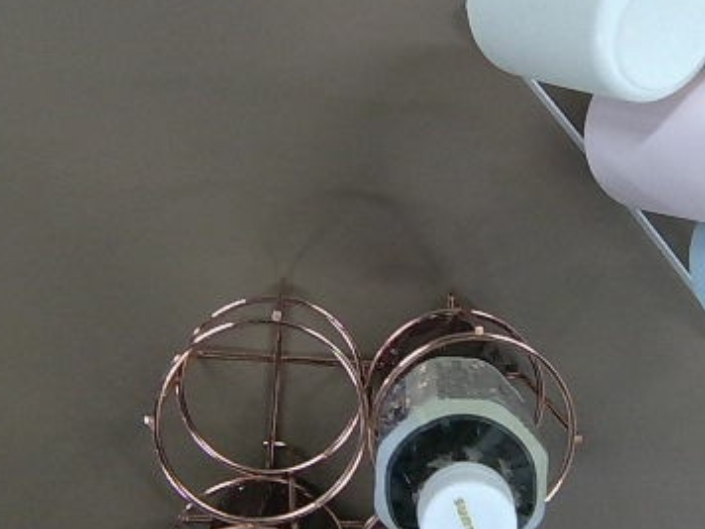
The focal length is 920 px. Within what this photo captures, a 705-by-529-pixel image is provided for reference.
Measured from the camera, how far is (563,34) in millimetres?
343

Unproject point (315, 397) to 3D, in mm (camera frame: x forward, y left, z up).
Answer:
(498, 19, -71)

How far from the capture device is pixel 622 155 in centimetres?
37.2

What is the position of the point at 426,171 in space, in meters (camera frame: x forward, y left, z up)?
(0.487, -0.040, 0.050)

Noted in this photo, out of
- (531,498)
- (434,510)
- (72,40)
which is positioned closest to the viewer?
(434,510)

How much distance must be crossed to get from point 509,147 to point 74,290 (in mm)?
239

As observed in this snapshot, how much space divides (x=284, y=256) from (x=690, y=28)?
0.242m

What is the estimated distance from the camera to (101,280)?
1.603 ft

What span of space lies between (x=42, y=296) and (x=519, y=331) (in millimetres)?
251

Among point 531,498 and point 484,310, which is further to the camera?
point 484,310

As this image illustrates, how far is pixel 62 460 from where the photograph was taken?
1.632 feet

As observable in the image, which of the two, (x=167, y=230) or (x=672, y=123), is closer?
(x=672, y=123)

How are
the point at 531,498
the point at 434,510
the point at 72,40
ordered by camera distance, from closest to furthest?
1. the point at 434,510
2. the point at 531,498
3. the point at 72,40

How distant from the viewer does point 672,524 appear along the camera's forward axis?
50.9 centimetres

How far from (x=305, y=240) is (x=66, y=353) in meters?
0.137

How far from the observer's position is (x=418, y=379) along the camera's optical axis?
38.4 cm

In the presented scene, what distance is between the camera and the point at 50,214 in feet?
1.590

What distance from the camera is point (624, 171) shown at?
37.6 centimetres

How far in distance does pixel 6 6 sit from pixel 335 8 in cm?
16.5

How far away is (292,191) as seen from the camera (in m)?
0.487

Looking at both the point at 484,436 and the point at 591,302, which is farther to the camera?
the point at 591,302

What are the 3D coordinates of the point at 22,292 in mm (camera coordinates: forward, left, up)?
(488, 169, -14)

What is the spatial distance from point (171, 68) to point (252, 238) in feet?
0.317
